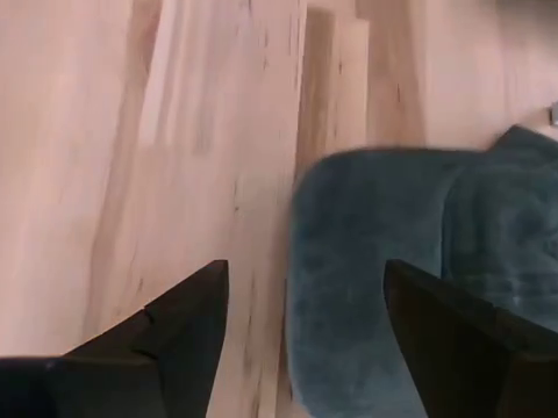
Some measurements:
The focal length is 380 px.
Next, the distance between the hat at (444, 267) and the spot at (29, 24).
(A) 247 mm
(B) 346 mm
Answer: A
Give the 3D distance separating the spot at (286, 215) and the spot at (471, 240).
(A) 93 mm
(B) 60 mm
(C) 39 mm
Answer: A
Quick one: how much further out is the spot at (286, 215) than the hat at (444, 267)?
(A) 34 mm
(B) 18 mm
Answer: A
Tell me the distance from the camera to the spot at (29, 24).
(A) 198 mm
(B) 140 mm
(C) 393 mm
(D) 279 mm
Answer: A
